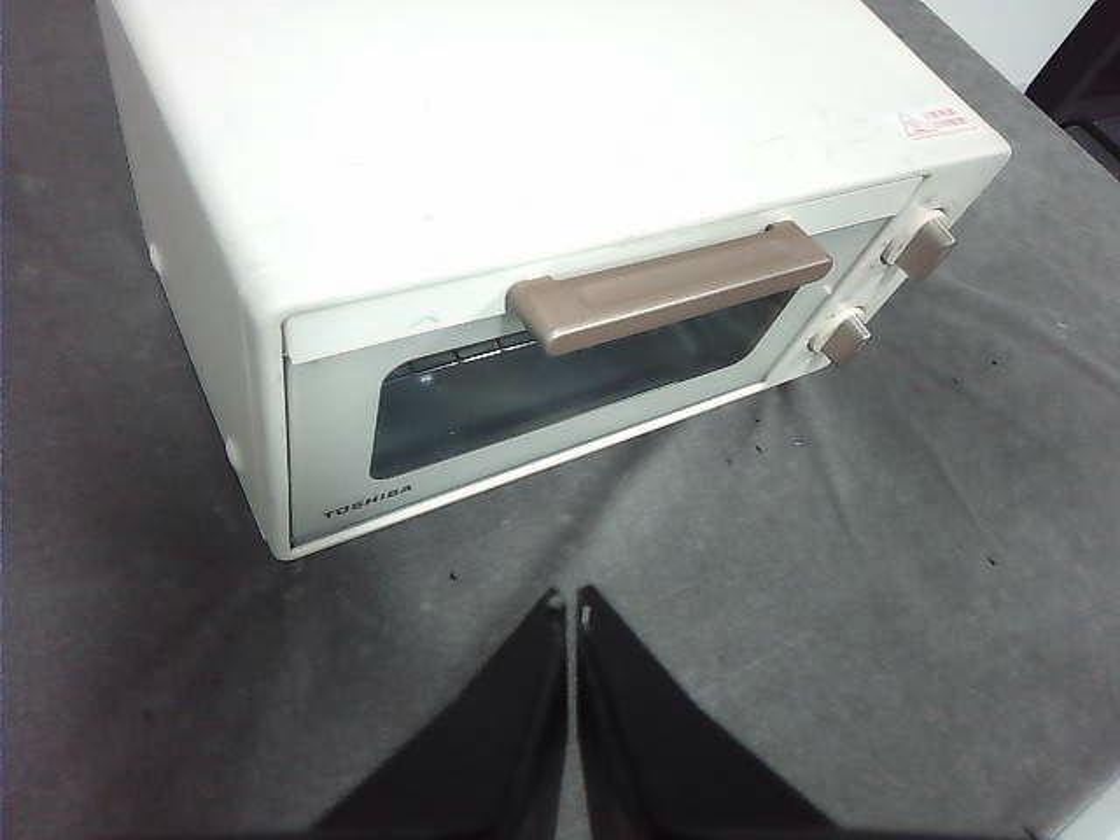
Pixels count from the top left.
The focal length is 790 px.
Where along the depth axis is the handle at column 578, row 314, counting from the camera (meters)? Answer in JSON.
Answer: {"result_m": 0.27}
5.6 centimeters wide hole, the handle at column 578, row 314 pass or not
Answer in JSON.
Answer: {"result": true}
